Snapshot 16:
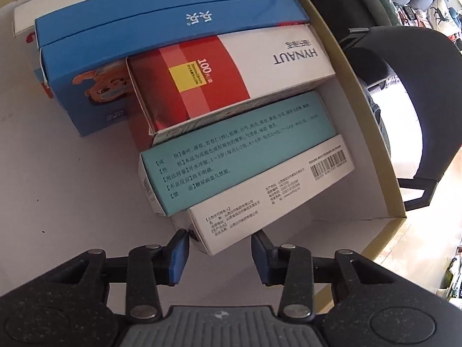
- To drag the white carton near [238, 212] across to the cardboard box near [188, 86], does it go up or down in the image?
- up
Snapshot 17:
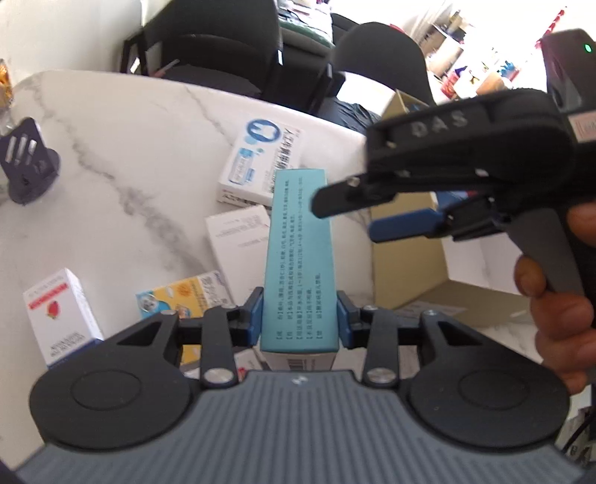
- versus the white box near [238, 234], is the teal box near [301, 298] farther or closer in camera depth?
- closer
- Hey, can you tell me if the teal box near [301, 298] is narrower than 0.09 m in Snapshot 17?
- yes
